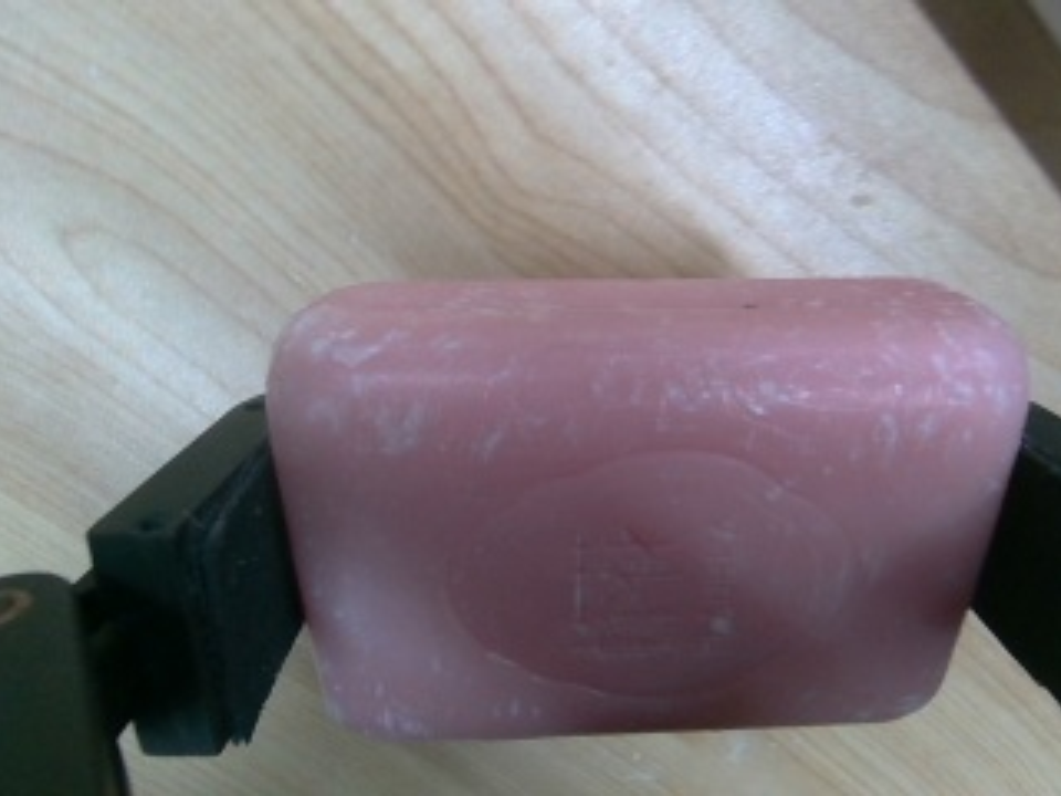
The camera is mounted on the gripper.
Before I go further, how long is the pink soap bar at (x=644, y=485)? Answer in a sentence.
=> At full length, the pink soap bar at (x=644, y=485) measures close to 7.0 centimeters.
